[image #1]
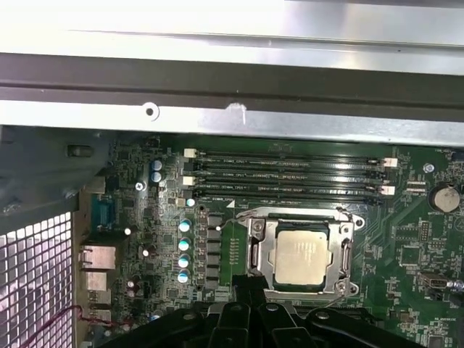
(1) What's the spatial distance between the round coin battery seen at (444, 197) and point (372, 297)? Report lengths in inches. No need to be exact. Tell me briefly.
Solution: Somewhere around 4 in.
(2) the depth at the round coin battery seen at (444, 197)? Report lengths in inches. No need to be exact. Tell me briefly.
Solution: Roughly 9 in.
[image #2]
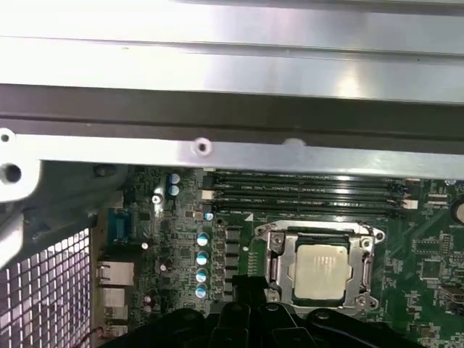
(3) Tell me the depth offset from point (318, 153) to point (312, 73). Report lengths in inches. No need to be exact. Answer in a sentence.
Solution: Point (312, 73) sits 7 in further back.
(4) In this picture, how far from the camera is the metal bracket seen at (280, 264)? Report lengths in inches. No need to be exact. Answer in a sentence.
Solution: I'd say 9 in.
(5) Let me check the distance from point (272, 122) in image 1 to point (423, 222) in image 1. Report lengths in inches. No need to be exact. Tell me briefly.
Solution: About 9 in.
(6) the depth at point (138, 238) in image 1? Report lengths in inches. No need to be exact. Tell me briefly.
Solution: Depth: 9 in.
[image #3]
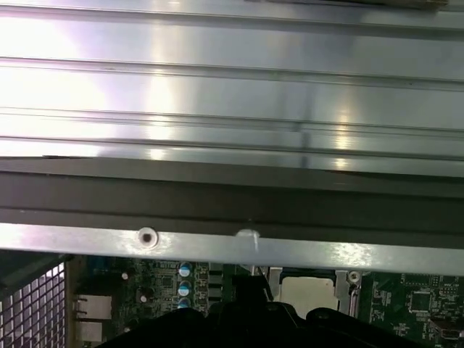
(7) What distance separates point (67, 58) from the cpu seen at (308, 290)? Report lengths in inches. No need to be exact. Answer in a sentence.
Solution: My estimate is 10 in.
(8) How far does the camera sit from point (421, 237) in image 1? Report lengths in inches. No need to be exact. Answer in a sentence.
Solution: Its depth is about 9 in.
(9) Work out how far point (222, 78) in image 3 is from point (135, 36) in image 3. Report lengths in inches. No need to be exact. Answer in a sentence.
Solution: They're about 3 in apart.
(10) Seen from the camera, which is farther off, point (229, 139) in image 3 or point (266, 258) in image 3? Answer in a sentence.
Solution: Point (229, 139) in image 3 is further.
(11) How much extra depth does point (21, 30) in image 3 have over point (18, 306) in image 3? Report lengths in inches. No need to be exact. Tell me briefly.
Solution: About 3 in.
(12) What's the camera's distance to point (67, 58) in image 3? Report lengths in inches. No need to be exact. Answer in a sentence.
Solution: It's roughly 9 in from the lens.
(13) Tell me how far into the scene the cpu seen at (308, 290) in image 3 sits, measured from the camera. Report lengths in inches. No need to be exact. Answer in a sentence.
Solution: It's 8 in away.
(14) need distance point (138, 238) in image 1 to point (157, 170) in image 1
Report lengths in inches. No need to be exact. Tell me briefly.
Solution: Straight line: 2 in.
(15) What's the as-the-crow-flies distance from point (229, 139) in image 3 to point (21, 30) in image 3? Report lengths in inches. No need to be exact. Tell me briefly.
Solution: Around 7 in.
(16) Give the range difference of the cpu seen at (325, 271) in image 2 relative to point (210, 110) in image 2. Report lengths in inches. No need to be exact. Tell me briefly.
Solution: Just about 6 in.
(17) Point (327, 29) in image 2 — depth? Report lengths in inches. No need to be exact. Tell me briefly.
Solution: 9 in.
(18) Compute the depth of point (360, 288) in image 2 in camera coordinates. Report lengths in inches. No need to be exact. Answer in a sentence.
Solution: It's about 9 in away.
